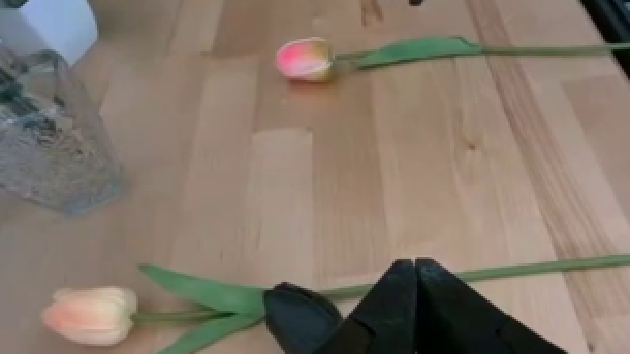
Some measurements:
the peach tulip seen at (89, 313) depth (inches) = 10
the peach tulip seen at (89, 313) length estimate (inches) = 2
